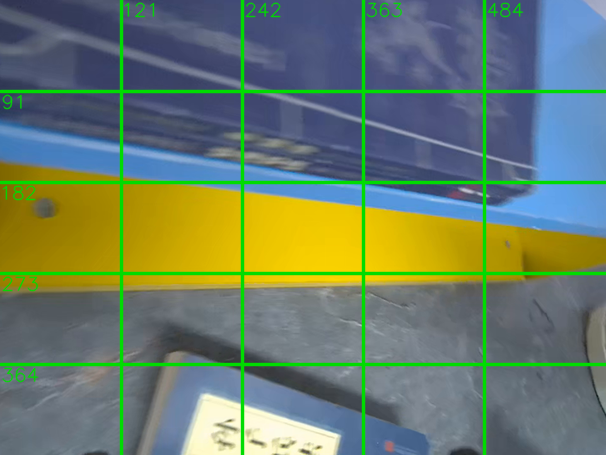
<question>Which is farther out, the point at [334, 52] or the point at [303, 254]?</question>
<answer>Probably the point at [303, 254].</answer>
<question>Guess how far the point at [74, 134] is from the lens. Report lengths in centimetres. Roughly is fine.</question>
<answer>8 cm.</answer>
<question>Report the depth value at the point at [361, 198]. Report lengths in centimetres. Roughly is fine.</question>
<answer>It's 14 cm away.</answer>
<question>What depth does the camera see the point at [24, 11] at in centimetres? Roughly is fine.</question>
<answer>That's 7 cm.</answer>
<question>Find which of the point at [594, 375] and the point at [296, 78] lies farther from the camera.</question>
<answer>The point at [594, 375] sits farther back.</answer>
